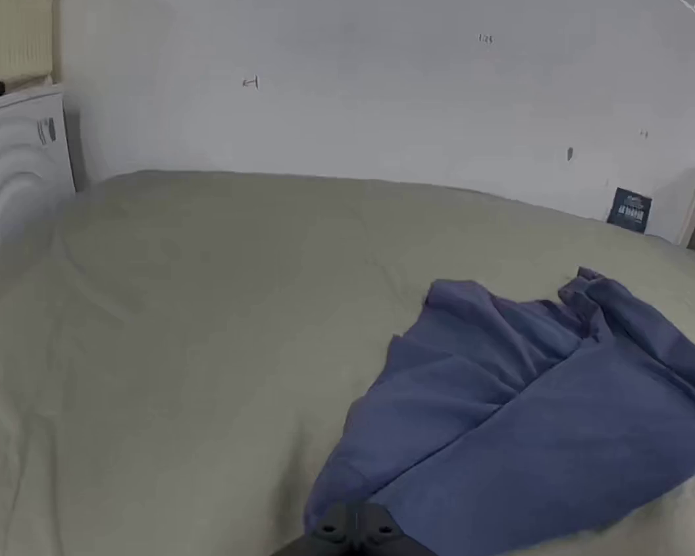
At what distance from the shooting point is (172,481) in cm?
22.3

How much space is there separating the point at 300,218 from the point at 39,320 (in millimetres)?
468

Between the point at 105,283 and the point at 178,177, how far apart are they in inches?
25.51

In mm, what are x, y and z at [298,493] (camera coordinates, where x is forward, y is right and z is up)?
(227, -35, -147)

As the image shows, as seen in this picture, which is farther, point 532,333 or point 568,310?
point 568,310

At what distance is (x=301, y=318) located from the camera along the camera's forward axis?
0.407 meters

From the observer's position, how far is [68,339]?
1.141ft

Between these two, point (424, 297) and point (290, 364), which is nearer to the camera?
point (290, 364)

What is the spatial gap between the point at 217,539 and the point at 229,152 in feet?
3.635

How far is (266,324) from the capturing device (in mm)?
392

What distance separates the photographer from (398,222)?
71.2 centimetres

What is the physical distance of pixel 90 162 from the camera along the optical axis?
3.632ft

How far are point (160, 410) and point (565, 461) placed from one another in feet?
1.125

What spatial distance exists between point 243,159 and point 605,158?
3.805ft

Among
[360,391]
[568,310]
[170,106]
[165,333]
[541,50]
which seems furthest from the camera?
[170,106]

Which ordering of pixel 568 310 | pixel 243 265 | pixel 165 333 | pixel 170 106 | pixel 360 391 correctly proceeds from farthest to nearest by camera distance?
pixel 170 106
pixel 243 265
pixel 568 310
pixel 165 333
pixel 360 391

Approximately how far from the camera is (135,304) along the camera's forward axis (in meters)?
0.411

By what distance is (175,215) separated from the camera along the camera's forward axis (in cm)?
69.3

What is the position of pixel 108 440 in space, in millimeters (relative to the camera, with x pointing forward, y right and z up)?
(245, -199, -123)

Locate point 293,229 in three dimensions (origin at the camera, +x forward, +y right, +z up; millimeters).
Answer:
(637, -91, 84)

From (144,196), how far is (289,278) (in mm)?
579

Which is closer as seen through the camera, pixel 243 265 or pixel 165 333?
pixel 165 333

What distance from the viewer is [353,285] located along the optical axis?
1.559 ft
